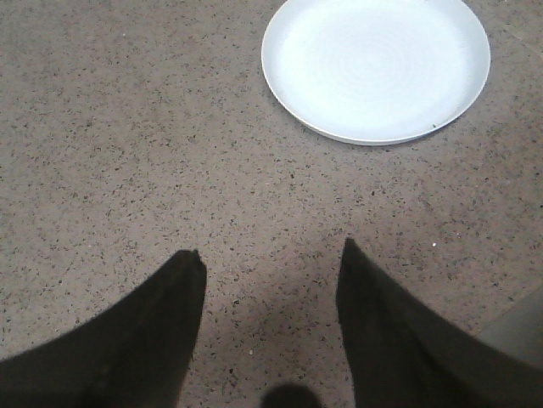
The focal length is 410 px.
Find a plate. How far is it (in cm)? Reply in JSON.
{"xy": [366, 71], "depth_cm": 35.5}
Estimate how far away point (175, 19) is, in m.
0.411
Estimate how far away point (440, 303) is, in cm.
27.1
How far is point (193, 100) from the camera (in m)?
0.363
